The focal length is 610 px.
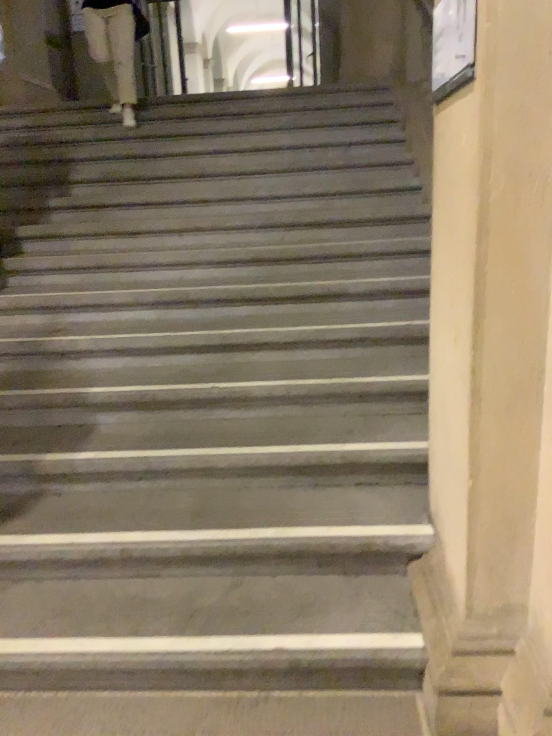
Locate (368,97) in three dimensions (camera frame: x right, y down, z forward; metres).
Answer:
(0.74, -2.09, 4.84)

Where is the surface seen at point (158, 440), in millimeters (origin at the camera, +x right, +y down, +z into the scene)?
(-462, 316, 2406)

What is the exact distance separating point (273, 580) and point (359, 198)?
2581 millimetres

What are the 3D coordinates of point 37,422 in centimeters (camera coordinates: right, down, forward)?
(-99, 26, 253)

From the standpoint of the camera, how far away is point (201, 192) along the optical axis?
13.0 ft

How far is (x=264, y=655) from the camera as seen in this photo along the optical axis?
172 centimetres

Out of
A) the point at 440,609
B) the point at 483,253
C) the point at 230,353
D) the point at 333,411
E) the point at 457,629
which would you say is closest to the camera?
the point at 483,253

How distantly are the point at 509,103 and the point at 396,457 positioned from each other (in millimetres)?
1296

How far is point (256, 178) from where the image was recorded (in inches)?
160

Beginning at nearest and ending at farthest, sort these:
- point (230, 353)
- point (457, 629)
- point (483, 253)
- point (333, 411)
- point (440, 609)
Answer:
1. point (483, 253)
2. point (457, 629)
3. point (440, 609)
4. point (333, 411)
5. point (230, 353)

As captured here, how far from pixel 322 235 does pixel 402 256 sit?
0.49 meters

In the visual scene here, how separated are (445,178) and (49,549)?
1.72m

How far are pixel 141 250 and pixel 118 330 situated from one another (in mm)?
714

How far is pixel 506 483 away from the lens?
1431mm

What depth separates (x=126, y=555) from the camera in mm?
2045

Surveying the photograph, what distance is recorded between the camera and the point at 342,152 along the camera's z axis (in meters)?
4.27

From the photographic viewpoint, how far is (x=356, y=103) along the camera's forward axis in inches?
189

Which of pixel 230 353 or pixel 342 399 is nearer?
pixel 342 399

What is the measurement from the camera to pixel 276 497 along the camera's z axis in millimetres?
2154

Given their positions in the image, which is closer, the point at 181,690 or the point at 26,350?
the point at 181,690

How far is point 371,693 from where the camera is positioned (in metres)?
1.71

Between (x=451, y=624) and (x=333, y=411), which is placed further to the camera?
(x=333, y=411)

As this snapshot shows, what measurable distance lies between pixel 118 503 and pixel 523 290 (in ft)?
5.15
